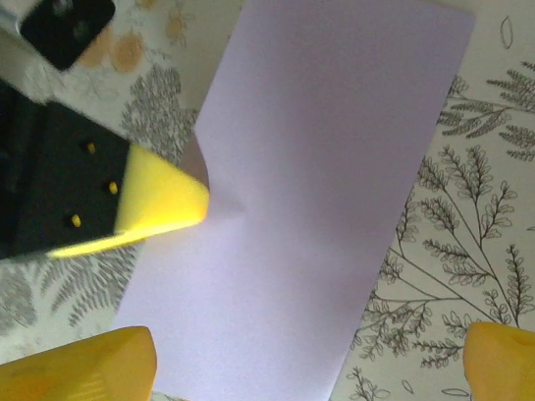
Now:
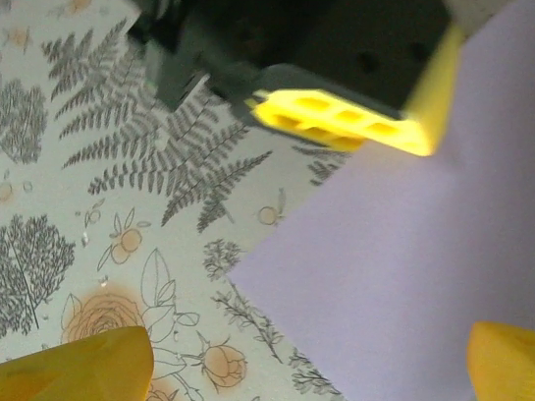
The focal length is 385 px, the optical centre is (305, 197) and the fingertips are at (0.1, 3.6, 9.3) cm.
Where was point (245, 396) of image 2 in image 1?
out of view
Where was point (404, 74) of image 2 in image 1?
[106, 207]
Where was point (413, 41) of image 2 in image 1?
[105, 178]
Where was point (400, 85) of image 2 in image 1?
[104, 218]
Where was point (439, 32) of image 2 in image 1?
[123, 158]
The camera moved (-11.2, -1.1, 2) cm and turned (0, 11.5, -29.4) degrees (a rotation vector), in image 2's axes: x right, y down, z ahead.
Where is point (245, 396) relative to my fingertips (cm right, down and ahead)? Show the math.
Match in image 1: out of view, so can't triangulate
Depth by eye ~ 15.5 cm
Right of the camera = (x - centre x) * depth / focal length = (245 - 305) * 15.5 / 385 = -2.4 cm
Down from the camera = (y - centre y) * depth / focal length = (396 - 197) * 15.5 / 385 = 8.0 cm
Offset = (right, down, depth) - fingertips = (-2.4, 8.0, 15.5) - (0.1, 3.6, 9.3) = (-2.5, 4.4, 6.2) cm
Between the fingers? no
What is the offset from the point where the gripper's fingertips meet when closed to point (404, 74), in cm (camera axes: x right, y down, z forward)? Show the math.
Match in image 1: (106, 207)
Lens distortion: small
Without the rotation = (106, 207) rotated by (0, -11.5, 29.4) degrees = (24, 75)
Shift in x = 24 - 404 = -380 px
Pixels from centre = 24 - 305 = -281 px
Depth = (focal length * move right - pixels from centre * move ahead) / shift = (385 * (-11.2) - (-281) * 2) / (-380) = (-4312 - (-562)) / (-380) = -3750 / (-380) = 9.9 cm
Right of the camera = (x - centre x) * depth / focal length = (404 - 305) * 9.9 / 385 = 2.5 cm
Down from the camera = (y - centre y) * depth / focal length = (74 - 197) * 9.9 / 385 = -3.2 cm
Offset = (right, down, depth) - fingertips = (2.5, -3.2, 9.9) - (0.1, 3.6, 9.3) = (2.4, -6.8, 0.6) cm
Between the fingers? no
